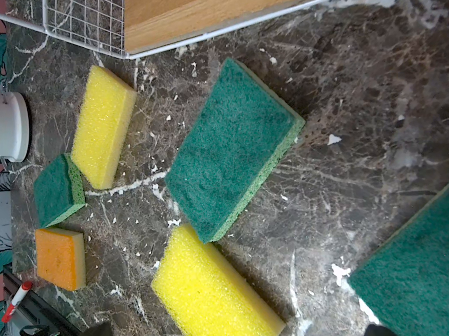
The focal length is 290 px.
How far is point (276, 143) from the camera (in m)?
0.192
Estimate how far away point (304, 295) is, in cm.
20.4
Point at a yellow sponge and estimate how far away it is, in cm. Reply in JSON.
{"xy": [228, 322], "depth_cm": 21.8}
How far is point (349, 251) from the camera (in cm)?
18.4
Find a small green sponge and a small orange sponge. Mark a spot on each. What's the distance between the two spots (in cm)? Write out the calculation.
Small green sponge: at (245, 130), depth ≈ 20.5 cm
Small orange sponge: at (60, 244), depth ≈ 39.9 cm
Difference across the image ≈ 27.2 cm
Depth difference = 39.9 - 20.5 = 19.4 cm
Total distance = √(difference across the image² + depth difference²) = √(27.2² + 19.4²) = 33.4 cm
